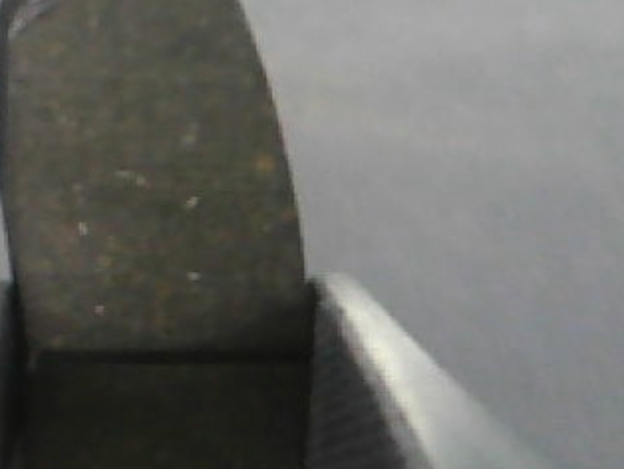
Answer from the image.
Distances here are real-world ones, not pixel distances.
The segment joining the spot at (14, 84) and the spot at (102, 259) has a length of 0.9 in.
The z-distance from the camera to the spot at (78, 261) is 4.6 in.
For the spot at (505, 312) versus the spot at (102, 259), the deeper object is the spot at (505, 312).
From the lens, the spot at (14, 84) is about 4.4 in away.
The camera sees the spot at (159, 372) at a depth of 4.9 in.
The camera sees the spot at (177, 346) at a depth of 4.8 in.
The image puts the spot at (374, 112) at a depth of 20.7 in.
